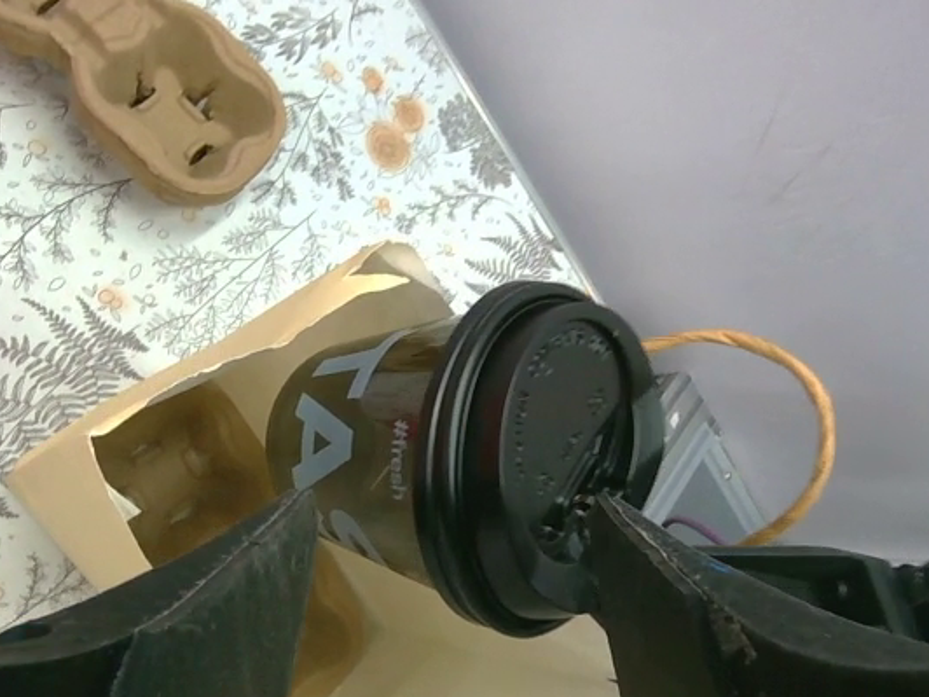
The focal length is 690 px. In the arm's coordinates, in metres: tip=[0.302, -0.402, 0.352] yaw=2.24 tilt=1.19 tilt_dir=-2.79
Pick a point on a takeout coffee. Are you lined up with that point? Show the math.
Takeout coffee: pixel (456, 444)
Going straight down, the gripper lands at: (443, 509)
Offset right in the picture ≈ 0.001 m
Offset up in the picture ≈ 0.014 m
Picture right, in the arm's axes = (cos(yaw), sin(yaw)) = (cos(2.24), sin(2.24)) = (-0.620, 0.784)
Picture up, in the arm's axes = (-sin(yaw), cos(yaw)) = (-0.784, -0.620)
Move = offset right * picture right + offset up * picture up = 0.001 * (-0.620, 0.784) + 0.014 * (-0.784, -0.620) = (-0.012, -0.008) m
New position = tip + move = (0.302, -0.402) + (-0.012, -0.008) = (0.290, -0.410) m
Distance to move = sqrt((-0.012)^2 + (-0.008)^2) = 0.014 m
Lined up (within 0.02 m)? 0.014 < 0.02, so yes
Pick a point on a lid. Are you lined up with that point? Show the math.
Lid: pixel (540, 409)
Going straight down, the gripper lands at: (443, 509)
Offset right in the picture ≈ 0.019 m
Offset up in the picture ≈ 0.023 m
Picture right, in the arm's axes = (cos(yaw), sin(yaw)) = (cos(2.24), sin(2.24)) = (-0.620, 0.784)
Picture up, in the arm's axes = (-sin(yaw), cos(yaw)) = (-0.784, -0.620)
Move = offset right * picture right + offset up * picture up = 0.019 * (-0.620, 0.784) + 0.023 * (-0.784, -0.620) = (-0.030, 0.001) m
New position = tip + move = (0.302, -0.402) + (-0.030, 0.001) = (0.272, -0.401) m
Distance to move = sqrt((-0.030)^2 + 0.001^2) = 0.030 m
Lined up (within 0.02 m)? 0.030 >= 0.02, so no
